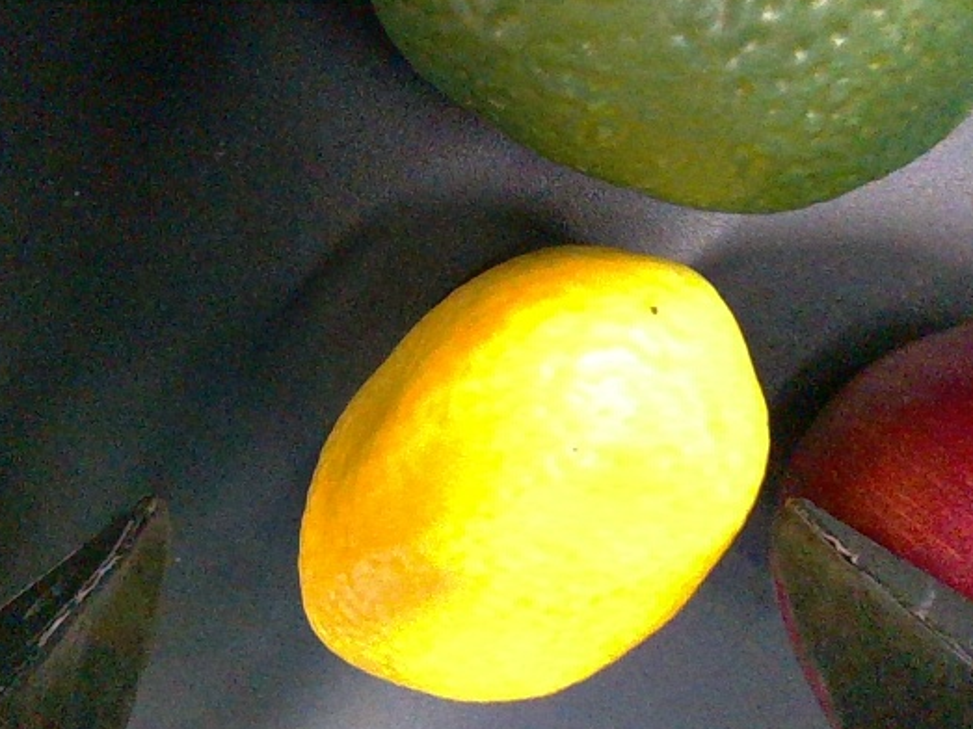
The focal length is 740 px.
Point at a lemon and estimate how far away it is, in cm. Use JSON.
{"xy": [536, 473], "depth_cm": 9.4}
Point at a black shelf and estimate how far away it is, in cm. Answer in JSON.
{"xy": [34, 185], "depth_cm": 13.7}
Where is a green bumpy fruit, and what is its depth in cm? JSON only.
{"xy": [685, 36], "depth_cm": 7.1}
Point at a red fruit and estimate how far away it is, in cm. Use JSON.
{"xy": [908, 463], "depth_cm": 9.6}
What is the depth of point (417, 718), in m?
0.171
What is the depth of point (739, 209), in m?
0.093
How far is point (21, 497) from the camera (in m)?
0.158
